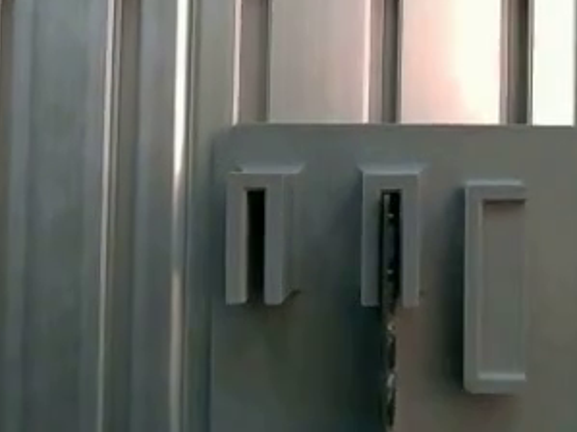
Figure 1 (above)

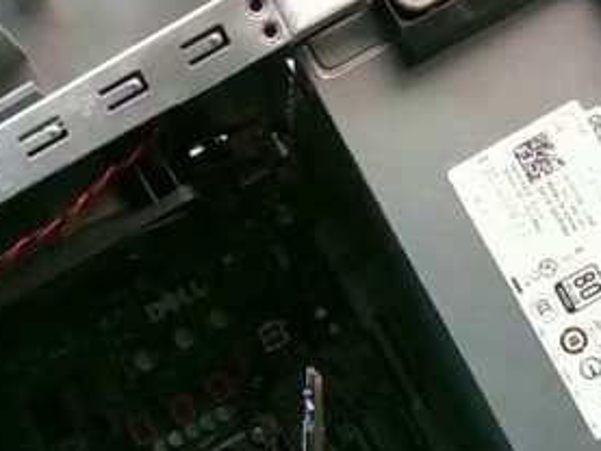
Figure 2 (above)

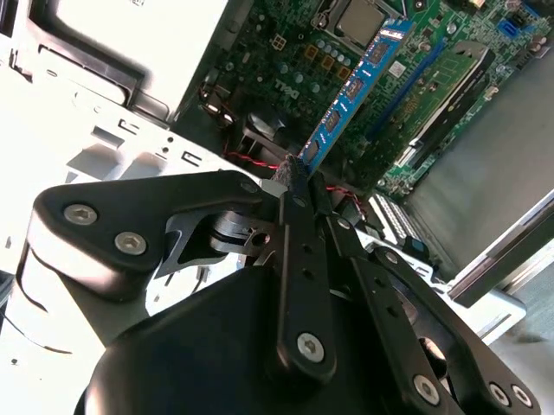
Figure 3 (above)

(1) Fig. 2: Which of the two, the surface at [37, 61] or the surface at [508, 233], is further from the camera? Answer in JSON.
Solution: {"estimate": "surface at [37, 61]"}
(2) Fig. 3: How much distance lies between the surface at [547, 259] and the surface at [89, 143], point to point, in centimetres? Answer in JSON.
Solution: {"estimate_cm": 59.8}
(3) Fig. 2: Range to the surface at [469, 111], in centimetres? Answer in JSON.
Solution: {"estimate_cm": 22.2}
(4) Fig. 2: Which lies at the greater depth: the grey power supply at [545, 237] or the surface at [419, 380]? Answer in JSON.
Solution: {"estimate": "surface at [419, 380]"}
